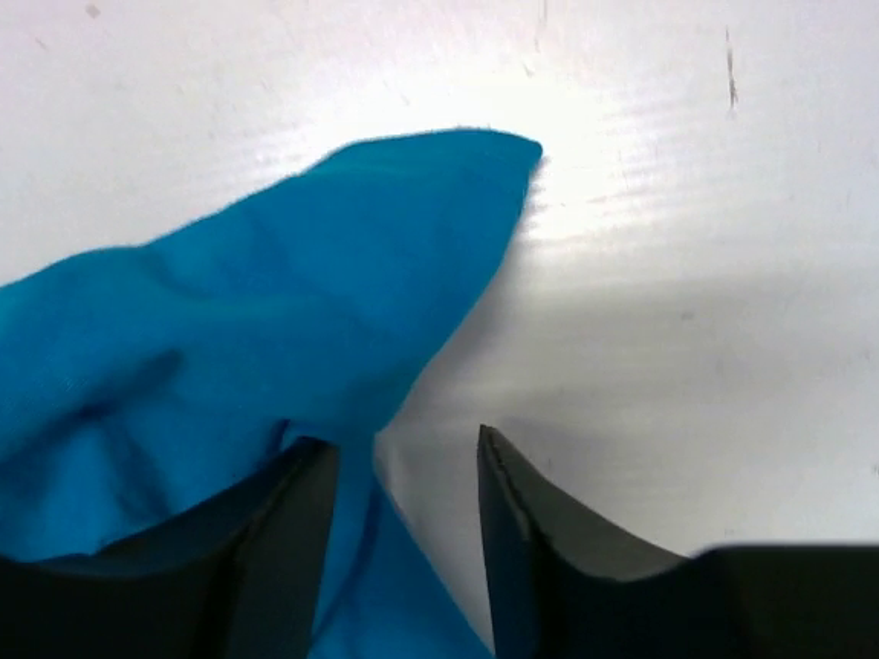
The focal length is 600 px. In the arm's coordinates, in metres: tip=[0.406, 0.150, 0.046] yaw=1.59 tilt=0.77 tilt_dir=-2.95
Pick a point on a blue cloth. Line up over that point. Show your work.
Blue cloth: at (130, 378)
Going straight down, the gripper lands at: (427, 418)
Error right in the picture ≈ -0.068 m
Error up in the picture ≈ 0.015 m
Picture right, in the arm's axes = (cos(yaw), sin(yaw)) = (cos(1.59), sin(1.59)) = (-0.019, 1.000)
Picture up, in the arm's axes = (-sin(yaw), cos(yaw)) = (-1.000, -0.019)
Move = error right × picture right + error up × picture up = -0.068 × (-0.019, 1.000) + 0.015 × (-1.000, -0.019) = (-0.014, -0.068) m
New position = tip + move = (0.406, 0.150) + (-0.014, -0.068) = (0.392, 0.082) m
Distance to move = √((-0.014)² + (-0.068)²) = 0.069 m
Already lined up (within 0.02 m)? 0.069 ≥ 0.02, so no
